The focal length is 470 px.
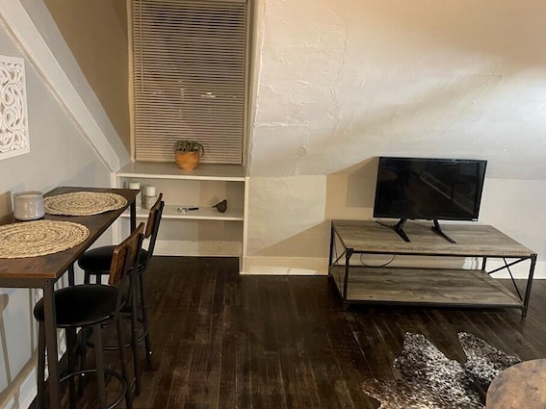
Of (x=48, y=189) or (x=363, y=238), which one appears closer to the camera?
(x=48, y=189)

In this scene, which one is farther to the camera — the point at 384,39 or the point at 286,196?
the point at 286,196

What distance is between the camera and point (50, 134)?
2436mm

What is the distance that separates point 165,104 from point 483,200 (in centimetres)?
281

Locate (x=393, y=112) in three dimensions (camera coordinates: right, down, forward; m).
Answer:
(0.75, -0.58, 2.96)

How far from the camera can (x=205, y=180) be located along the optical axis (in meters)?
4.07

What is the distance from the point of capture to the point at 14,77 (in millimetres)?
2031

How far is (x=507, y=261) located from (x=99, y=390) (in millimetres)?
3516

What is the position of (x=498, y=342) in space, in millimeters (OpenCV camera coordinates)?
(1448, 885, 3075)

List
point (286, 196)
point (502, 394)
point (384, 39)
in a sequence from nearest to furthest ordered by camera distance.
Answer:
point (502, 394) < point (384, 39) < point (286, 196)

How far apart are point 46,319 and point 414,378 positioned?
1948 mm

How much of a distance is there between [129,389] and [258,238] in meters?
1.91

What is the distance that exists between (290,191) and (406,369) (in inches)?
63.5

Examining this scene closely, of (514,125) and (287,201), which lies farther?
(287,201)

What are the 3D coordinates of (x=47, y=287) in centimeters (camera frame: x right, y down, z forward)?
(-72, 26, 150)

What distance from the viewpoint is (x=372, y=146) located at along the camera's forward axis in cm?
336

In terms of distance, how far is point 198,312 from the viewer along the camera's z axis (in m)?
3.27

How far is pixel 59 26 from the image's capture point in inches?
95.3

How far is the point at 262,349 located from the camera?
2855 mm

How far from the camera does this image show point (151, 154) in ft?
13.7

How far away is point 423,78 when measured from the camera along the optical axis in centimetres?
266

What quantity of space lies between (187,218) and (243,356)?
62.7 inches

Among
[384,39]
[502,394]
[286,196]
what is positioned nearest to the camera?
[502,394]
